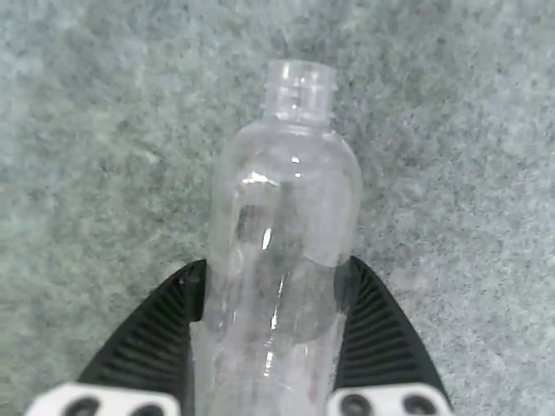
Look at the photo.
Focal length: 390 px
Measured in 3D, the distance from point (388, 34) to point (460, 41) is 26 mm.
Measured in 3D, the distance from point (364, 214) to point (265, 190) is 40 mm.
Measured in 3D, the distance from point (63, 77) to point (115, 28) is 20 mm.
